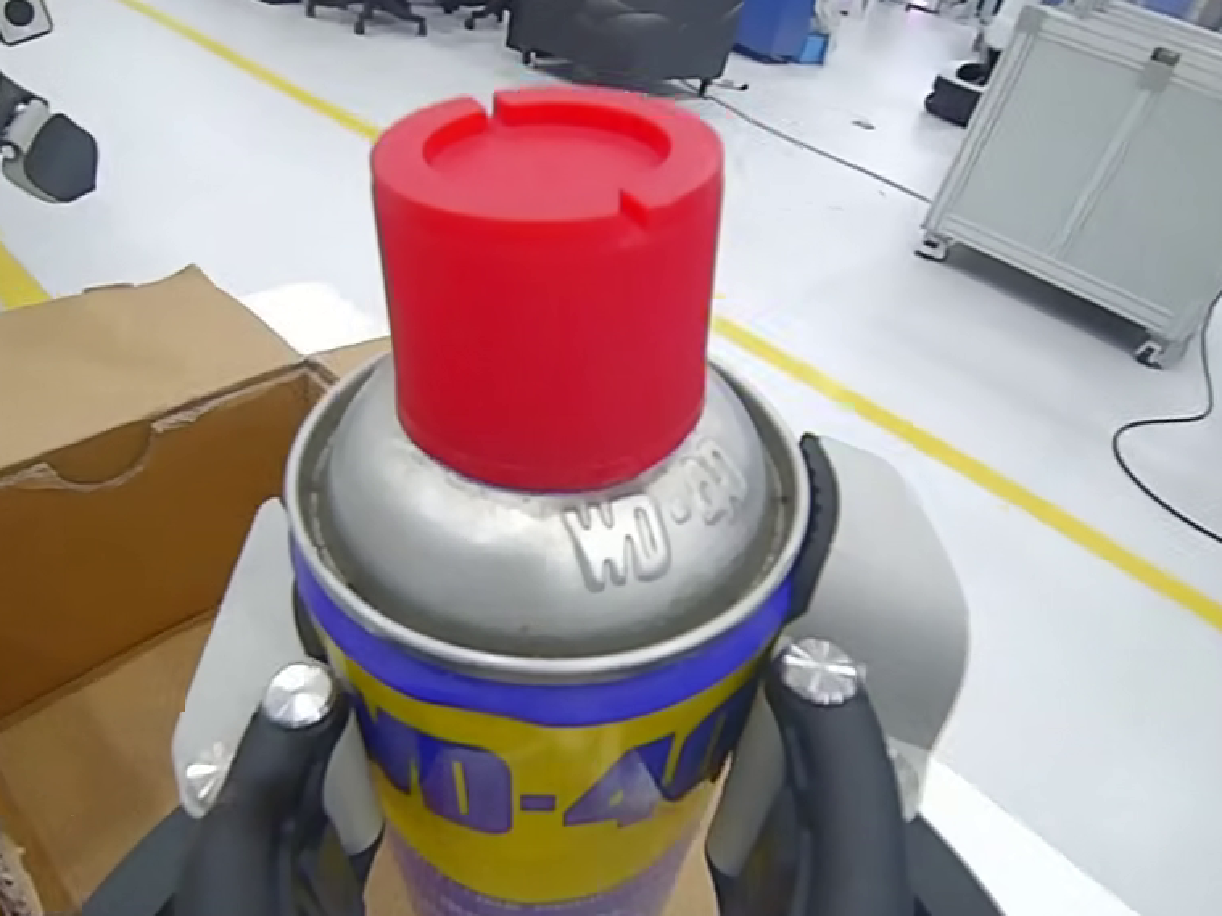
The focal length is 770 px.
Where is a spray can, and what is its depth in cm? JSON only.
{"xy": [543, 522], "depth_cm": 7.6}
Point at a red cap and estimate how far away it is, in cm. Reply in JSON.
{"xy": [551, 232], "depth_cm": 6.2}
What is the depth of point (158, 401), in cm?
38.8
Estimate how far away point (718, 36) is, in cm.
372.8
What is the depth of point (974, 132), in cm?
251.6
